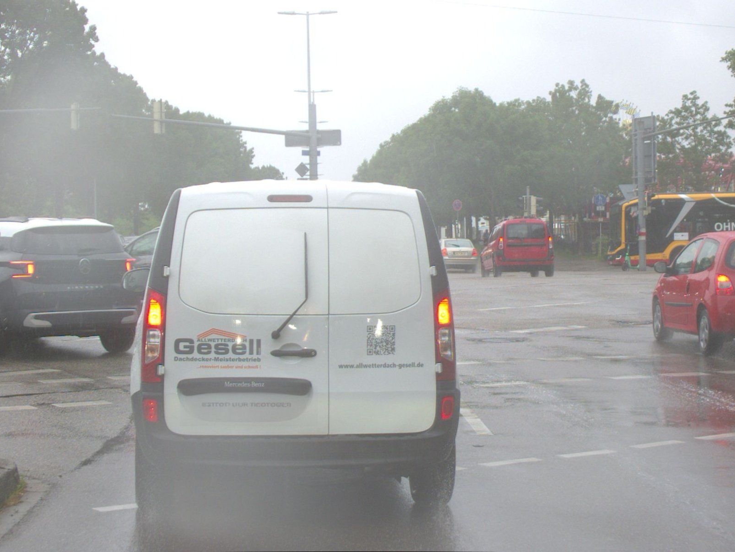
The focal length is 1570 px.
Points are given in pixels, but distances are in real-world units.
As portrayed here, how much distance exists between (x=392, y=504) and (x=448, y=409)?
1.83ft

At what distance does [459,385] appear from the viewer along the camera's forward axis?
7.91 metres

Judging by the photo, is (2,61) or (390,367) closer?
(390,367)

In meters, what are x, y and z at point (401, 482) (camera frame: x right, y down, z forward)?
(0.18, 1.07, 8.24)

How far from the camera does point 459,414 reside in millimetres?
7928

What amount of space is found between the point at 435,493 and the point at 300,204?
1.63 meters

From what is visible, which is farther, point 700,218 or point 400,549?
point 700,218

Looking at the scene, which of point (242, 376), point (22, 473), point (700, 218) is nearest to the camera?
point (242, 376)

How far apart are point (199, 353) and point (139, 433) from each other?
487mm

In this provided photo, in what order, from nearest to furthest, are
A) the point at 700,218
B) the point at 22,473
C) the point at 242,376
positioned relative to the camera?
the point at 242,376, the point at 22,473, the point at 700,218

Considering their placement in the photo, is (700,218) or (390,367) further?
(700,218)

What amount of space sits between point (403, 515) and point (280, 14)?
2547 millimetres

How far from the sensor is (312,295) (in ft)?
25.4

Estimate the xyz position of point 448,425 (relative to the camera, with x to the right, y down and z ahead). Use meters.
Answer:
(0.41, 0.75, 7.91)

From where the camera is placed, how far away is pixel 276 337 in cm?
778

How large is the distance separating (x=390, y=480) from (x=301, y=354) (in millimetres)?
766

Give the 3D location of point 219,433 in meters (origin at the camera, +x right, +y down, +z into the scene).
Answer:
(-0.73, 0.77, 7.79)

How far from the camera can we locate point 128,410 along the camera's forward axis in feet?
25.5

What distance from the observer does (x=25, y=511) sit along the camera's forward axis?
841 centimetres

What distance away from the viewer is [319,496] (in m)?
7.70

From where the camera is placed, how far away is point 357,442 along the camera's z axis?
783cm

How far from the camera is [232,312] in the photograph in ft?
25.5

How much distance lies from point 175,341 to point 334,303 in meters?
0.81
